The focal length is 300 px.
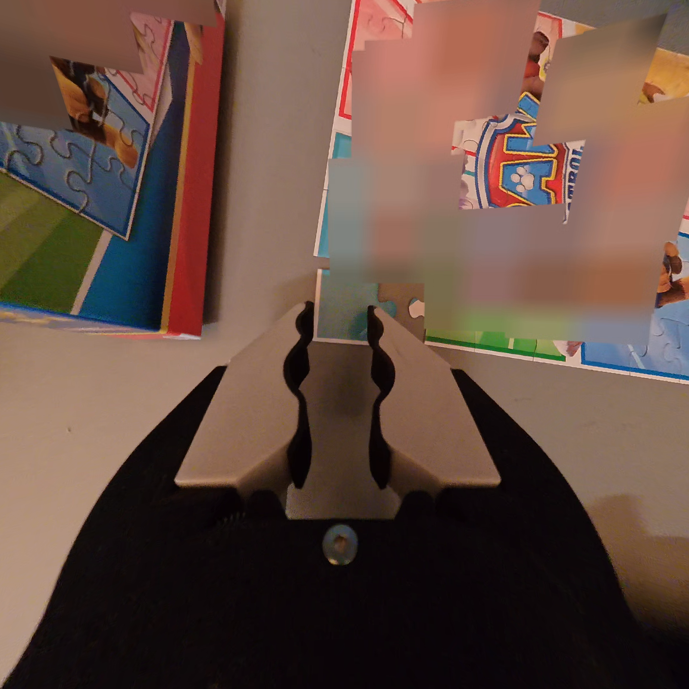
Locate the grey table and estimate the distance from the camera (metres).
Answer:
(104, 446), 0.140 metres

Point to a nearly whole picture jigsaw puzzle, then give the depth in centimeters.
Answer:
(522, 171), 18.5 centimeters

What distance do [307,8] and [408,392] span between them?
233 millimetres

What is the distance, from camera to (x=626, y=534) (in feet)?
0.567

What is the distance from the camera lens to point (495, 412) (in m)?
0.081

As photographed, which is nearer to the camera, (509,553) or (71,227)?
(509,553)

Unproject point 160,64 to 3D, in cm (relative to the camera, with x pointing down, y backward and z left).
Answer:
(-10.5, -11.1, 6.9)

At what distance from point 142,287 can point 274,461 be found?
0.081 m

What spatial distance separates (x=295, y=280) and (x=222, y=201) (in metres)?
0.057

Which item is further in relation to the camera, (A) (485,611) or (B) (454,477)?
(B) (454,477)

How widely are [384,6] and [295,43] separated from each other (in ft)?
0.208

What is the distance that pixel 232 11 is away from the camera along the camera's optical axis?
16.8 centimetres

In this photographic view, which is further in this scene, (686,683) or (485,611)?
(686,683)

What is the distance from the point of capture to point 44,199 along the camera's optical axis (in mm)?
78

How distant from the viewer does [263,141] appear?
0.538 ft

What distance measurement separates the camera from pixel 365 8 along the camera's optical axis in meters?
0.180

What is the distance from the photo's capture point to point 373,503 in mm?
155

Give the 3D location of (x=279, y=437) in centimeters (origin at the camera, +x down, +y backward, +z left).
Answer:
(2.3, -7.3, 1.6)

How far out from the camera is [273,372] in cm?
9.3
